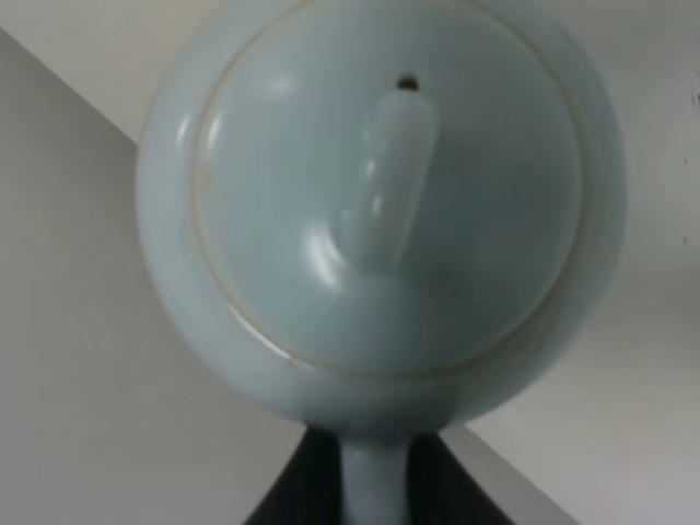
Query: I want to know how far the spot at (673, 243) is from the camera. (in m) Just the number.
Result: 0.197
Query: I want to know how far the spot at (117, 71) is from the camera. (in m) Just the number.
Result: 0.319
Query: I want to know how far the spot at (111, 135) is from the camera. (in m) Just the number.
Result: 0.374
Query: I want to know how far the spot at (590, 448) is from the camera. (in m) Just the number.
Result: 0.285
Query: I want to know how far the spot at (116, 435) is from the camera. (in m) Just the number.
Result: 0.313
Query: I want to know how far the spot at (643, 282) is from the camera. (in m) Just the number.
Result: 0.212
